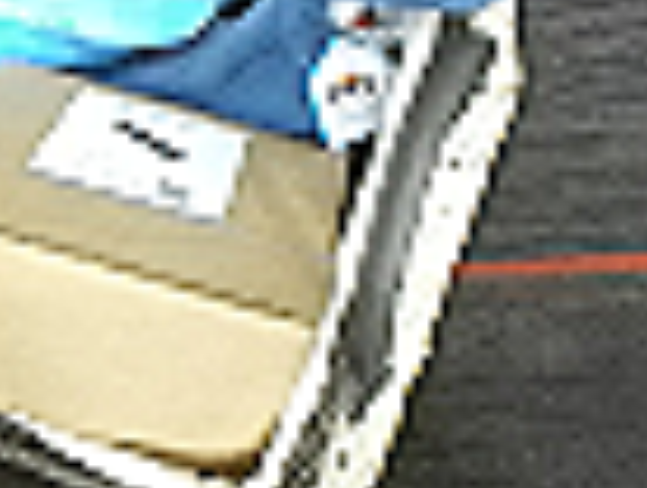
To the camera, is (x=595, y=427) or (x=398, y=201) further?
(x=595, y=427)

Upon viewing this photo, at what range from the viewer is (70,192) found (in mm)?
300

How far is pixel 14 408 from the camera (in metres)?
0.309

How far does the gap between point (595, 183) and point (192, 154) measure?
0.231 metres

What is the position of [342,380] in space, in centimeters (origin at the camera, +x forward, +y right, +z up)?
(29.0, 0.6, -4.7)

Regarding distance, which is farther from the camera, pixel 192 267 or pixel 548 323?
pixel 548 323

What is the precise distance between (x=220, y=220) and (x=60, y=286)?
6.8 centimetres

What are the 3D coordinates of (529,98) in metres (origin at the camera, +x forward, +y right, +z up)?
(0.494, 0.108, 0.078)

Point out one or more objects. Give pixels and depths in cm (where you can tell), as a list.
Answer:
- basket (407, 276)
- brown cardboard box (98, 267): 27.0 cm

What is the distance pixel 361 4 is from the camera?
0.350 meters

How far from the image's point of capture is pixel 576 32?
0.499 meters

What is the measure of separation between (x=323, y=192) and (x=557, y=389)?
0.178m

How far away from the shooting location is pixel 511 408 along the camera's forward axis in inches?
17.63

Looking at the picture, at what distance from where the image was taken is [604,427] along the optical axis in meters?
0.438

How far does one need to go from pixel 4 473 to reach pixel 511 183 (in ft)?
1.139

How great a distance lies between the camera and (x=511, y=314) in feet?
1.516

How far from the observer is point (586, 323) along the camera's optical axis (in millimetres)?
454

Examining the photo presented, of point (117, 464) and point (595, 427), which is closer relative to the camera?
point (117, 464)
